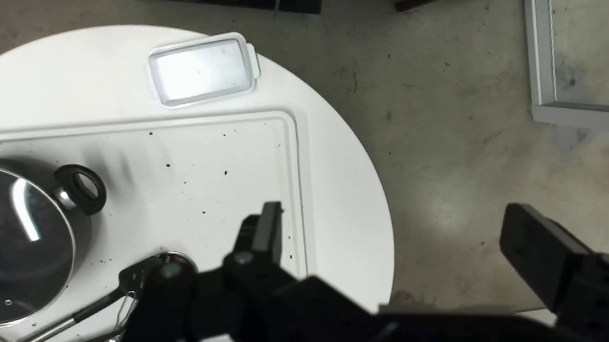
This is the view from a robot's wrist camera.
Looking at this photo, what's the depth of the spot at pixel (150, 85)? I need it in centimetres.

66.9 cm

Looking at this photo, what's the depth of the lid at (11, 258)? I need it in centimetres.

68.0 cm

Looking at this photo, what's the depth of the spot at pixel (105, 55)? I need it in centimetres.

65.3 cm

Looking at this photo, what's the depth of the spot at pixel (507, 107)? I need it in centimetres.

158.6 cm

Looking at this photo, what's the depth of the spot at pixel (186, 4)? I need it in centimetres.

134.2 cm

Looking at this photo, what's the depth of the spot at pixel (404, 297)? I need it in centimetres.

171.2 cm

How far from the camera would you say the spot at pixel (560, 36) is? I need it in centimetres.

157.8 cm

